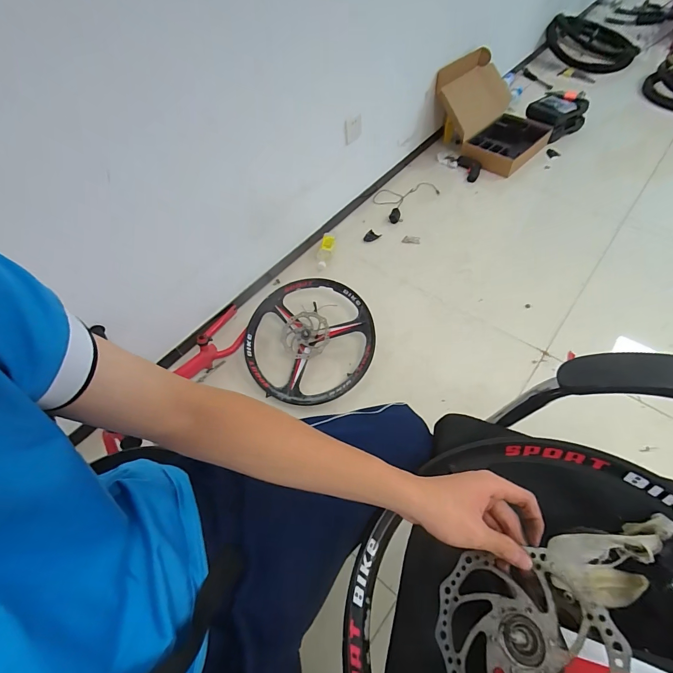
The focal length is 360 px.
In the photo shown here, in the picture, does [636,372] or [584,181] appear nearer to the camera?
[636,372]

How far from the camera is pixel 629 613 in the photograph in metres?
0.412

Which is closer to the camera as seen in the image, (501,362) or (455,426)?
(455,426)

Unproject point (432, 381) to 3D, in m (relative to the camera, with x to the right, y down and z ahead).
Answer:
(0.293, 0.137, 1.086)

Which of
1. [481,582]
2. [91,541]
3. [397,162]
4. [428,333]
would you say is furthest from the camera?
[397,162]

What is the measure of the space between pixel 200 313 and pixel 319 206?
1.006 metres

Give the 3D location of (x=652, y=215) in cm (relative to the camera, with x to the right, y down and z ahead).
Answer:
(144.2, -55.2, 163.5)

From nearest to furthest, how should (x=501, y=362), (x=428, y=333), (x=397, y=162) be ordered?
1. (x=501, y=362)
2. (x=428, y=333)
3. (x=397, y=162)

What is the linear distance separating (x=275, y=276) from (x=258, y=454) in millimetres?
1099

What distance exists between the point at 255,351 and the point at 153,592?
0.836 meters

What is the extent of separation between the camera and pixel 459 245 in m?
1.440

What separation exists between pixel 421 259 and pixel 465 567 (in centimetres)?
118.9

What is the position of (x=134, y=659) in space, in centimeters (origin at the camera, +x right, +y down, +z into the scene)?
(-17.4, 27.8, 30.5)

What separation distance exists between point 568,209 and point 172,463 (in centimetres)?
169.9

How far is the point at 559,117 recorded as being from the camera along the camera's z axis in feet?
5.476

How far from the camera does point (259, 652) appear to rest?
39.2 centimetres

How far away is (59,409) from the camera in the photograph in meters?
0.263

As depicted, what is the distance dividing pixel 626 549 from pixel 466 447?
0.609 feet

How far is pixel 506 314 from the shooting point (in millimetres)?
1211

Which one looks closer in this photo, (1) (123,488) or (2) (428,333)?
(1) (123,488)

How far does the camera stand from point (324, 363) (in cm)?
116.2

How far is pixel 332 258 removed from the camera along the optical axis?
56.07 inches

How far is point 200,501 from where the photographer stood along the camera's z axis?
43.6cm
